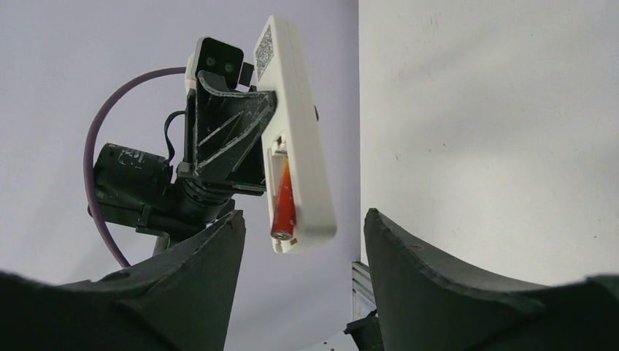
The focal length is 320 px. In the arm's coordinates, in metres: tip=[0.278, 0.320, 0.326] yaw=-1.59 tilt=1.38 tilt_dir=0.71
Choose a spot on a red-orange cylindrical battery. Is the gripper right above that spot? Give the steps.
Red-orange cylindrical battery: at (285, 216)
Where the gripper would land: (307, 216)
Error right in the image ~ -0.001 m
Error up in the image ~ 0.001 m
Image right, in the arm's axes = (cos(yaw), sin(yaw)) = (cos(-1.59), sin(-1.59)) = (-0.019, -1.000)
Image up, in the arm's axes = (-sin(yaw), cos(yaw)) = (1.000, -0.019)
Move = error right * image right + error up * image up = -0.001 * (-0.019, -1.000) + 0.001 * (1.000, -0.019) = (0.001, 0.001) m
New position = tip + move = (0.278, 0.320) + (0.001, 0.001) = (0.279, 0.321) m
Distance to move = sqrt(0.001**2 + 0.001**2) = 0.001 m
Lined up (within 0.02 m)? 0.001 < 0.02, so yes
